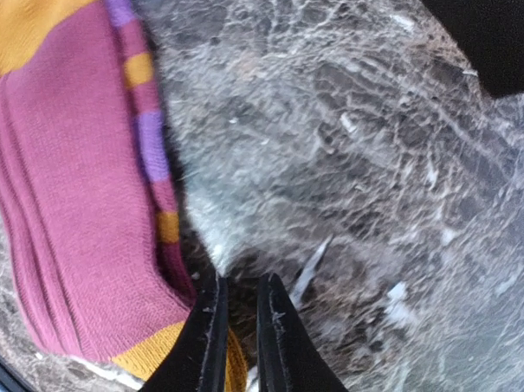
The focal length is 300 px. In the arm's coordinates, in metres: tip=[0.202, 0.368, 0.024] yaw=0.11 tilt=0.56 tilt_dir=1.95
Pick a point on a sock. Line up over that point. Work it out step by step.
Sock: pixel (62, 76)
Spot straight below the gripper: (250, 274)
Gap right in the picture ≈ -0.067 m
Gap up in the picture ≈ 0.070 m
Picture right, in the arm's axes = (cos(yaw), sin(yaw)) = (cos(0.11), sin(0.11)) = (0.994, 0.110)
Picture up, in the arm's axes = (-sin(yaw), cos(yaw)) = (-0.110, 0.994)
Move = gap right × picture right + gap up × picture up = -0.067 × (0.994, 0.110) + 0.070 × (-0.110, 0.994) = (-0.074, 0.062) m
New position = tip + move = (0.202, 0.368) + (-0.074, 0.062) = (0.128, 0.430) m
Distance to move = √((-0.074)² + 0.062²) = 0.097 m
Lined up before moving (within 0.02 m)? 0.097 ≥ 0.02, so no
